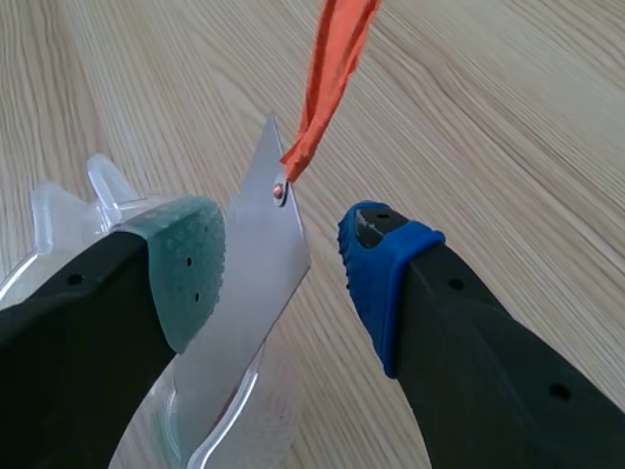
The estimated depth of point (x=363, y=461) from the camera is 20.8 centimeters.
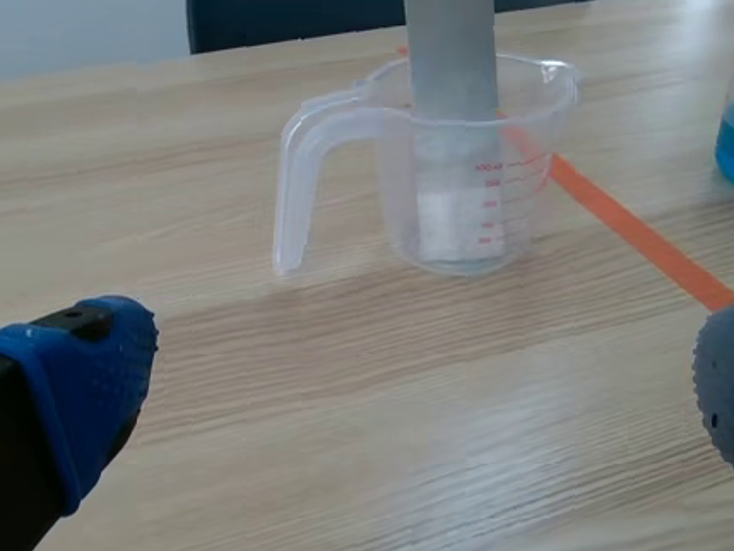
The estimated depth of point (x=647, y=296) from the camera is 32.1 centimeters.
